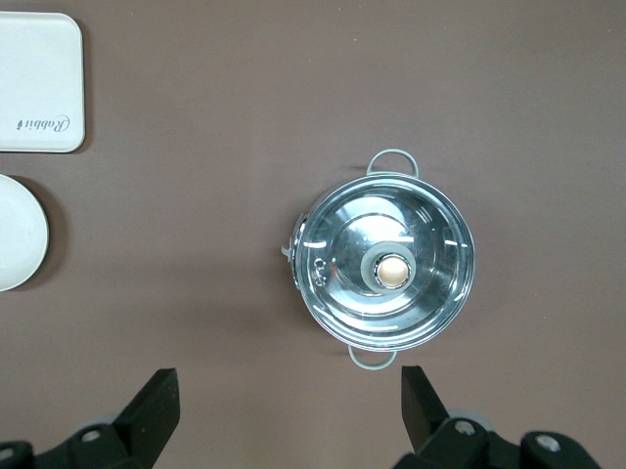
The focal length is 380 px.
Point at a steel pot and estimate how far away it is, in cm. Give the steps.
Location: (379, 254)
Endpoints: (315, 317), (454, 206)
Size in pixels = sqrt((454 - 315)^2 + (317 - 206)^2) = 178 px
Real size: about 24.1 cm
Depth = focal length * real size / size in pixels = 380 * 24.1 / 178 = 51.4 cm
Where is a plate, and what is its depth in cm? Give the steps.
Location: (22, 217)
Endpoints: (24, 188), (24, 281)
Size in pixels = 281 - 188 = 93 px
Real size: about 15.7 cm
Depth = focal length * real size / size in pixels = 380 * 15.7 / 93 = 64.2 cm
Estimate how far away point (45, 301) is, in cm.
64.9
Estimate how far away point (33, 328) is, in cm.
65.2
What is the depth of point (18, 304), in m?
0.649
